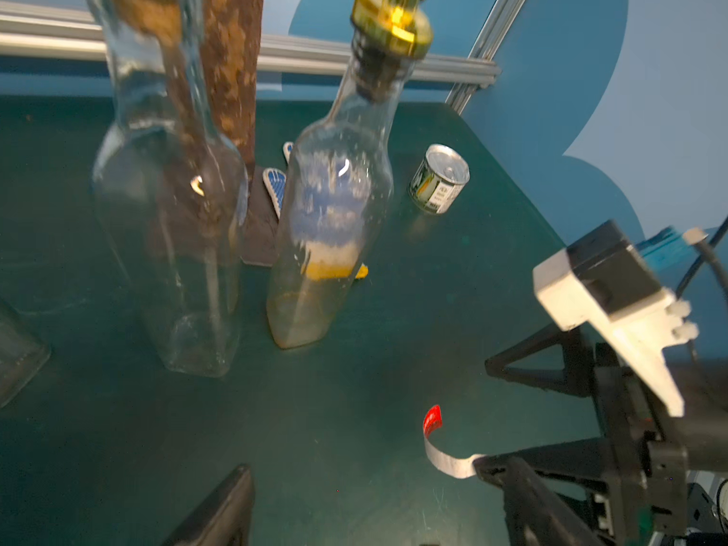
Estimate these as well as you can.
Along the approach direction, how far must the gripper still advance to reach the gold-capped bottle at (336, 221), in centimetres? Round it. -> 12 cm along the approach axis.
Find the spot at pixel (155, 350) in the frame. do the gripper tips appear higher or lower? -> In the frame, the gripper tips appear lower than the spot at pixel (155, 350).
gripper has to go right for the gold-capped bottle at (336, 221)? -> No
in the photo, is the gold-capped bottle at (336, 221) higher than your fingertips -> Yes.
